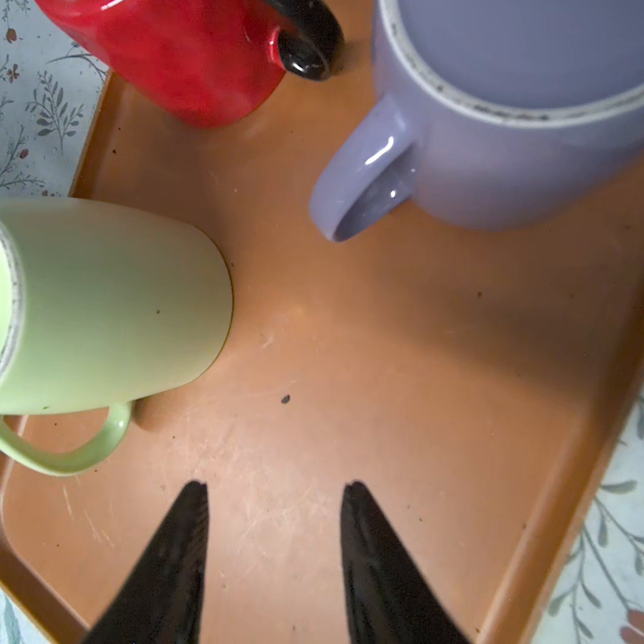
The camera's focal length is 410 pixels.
Input: To separate the purple mug @ 582,42 from the pale green mug @ 103,306 by inserting the gripper between them, on which side of the purple mug @ 582,42 does it enter in the image, right or left?
A) right
B) left
Output: B)
Input: If two balls were rolled at equal speed straight from the camera, one to the purple mug @ 582,42 and one to the pale green mug @ 103,306, which object would be hit first, the purple mug @ 582,42 or the pale green mug @ 103,306?
A) the purple mug
B) the pale green mug
Output: A)
Input: Which direction, right or left as seen in the image, should the purple mug @ 582,42 be nudged to get it closer to the pale green mug @ 103,306?
A) left
B) right
Output: A)
